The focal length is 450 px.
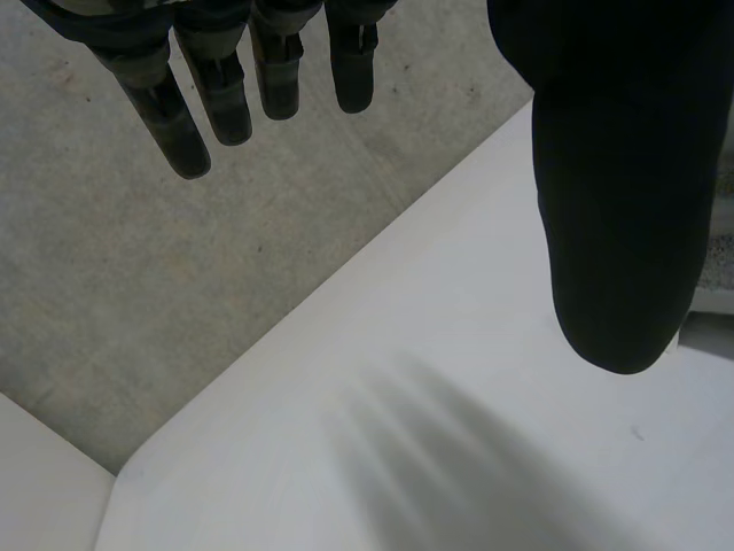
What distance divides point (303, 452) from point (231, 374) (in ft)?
0.953

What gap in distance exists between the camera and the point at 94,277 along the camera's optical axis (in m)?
0.579

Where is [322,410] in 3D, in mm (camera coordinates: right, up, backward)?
(-40, -117, -401)

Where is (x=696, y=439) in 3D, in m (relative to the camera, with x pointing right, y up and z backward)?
(0.142, -0.069, -0.192)

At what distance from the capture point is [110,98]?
55.2cm

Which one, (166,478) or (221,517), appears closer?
(221,517)

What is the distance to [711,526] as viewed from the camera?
0.165 metres

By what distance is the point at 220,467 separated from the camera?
43.4 centimetres

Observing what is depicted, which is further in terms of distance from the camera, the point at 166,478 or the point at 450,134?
the point at 450,134

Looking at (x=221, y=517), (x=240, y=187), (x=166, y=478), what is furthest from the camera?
(x=240, y=187)

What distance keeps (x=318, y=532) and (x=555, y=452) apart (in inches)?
6.23

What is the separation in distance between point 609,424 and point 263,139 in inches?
21.65

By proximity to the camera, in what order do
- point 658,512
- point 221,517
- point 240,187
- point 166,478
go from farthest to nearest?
point 240,187, point 166,478, point 221,517, point 658,512

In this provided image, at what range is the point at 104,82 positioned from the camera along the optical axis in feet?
1.796

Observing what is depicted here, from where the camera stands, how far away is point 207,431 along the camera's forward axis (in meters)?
0.526

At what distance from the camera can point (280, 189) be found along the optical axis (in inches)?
25.30

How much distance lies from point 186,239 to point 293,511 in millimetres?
413

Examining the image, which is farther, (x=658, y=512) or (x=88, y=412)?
(x=88, y=412)

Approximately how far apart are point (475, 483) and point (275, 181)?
19.86 inches

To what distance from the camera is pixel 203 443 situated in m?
0.504

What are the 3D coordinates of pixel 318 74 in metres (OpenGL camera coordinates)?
(-0.071, 0.291, -0.635)

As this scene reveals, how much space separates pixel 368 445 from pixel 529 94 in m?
0.674

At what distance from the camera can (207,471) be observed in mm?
448
